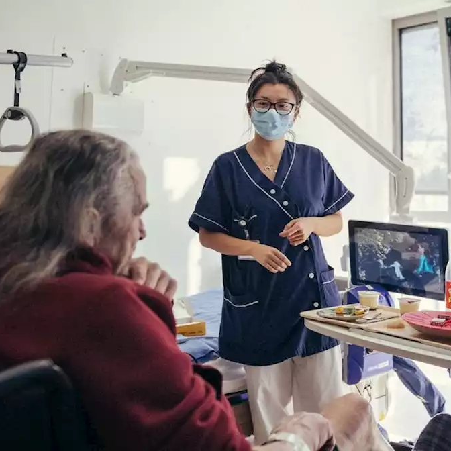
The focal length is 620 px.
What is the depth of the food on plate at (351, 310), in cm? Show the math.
Opposite edges: (334, 310), (368, 310)
True size ≈ 9.6 cm
Apparent size = 368 − 334 = 34 px
Distance = focal length × true size ÷ apparent size = 620 × 9.6 ÷ 34 = 175.1 cm
